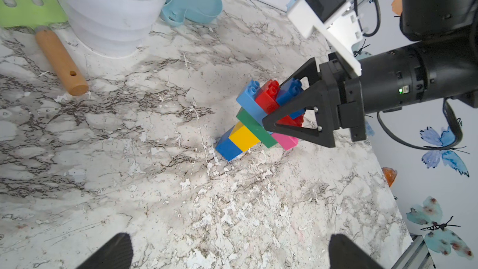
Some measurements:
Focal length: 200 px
Question: Sweeping the yellow brick at [243, 138] farther from the wooden handle: fingers go on which side of the yellow brick at [243, 138], right or left, in the camera view? Answer in JSON.
Answer: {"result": "left"}

Question: With pixel rows counted downward from the top edge, which has the smaller row number, the wooden handle or the yellow brick at [243, 138]? Answer in JSON.
Answer: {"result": "the wooden handle"}

Question: If you cut the photo vertically between the wooden handle and the yellow brick at [243, 138], would the yellow brick at [243, 138] be on the right-hand piece? Answer in JSON.
Answer: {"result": "yes"}

Question: Cutting away the image from the top down, is the yellow brick at [243, 138] gone before the wooden handle? Answer in JSON.
Answer: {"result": "no"}

